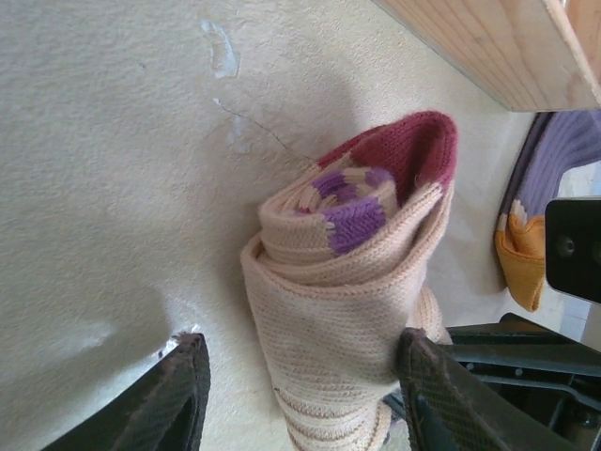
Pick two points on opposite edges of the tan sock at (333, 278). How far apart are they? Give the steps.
Real span ~ 4.5 cm
Edges: (243, 273), (423, 284)
Apparent span = sqrt((423 - 243)**2 + (284 - 273)**2) = 180 px
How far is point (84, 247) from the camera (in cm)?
8.4
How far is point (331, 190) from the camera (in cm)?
10.0
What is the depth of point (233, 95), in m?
0.10
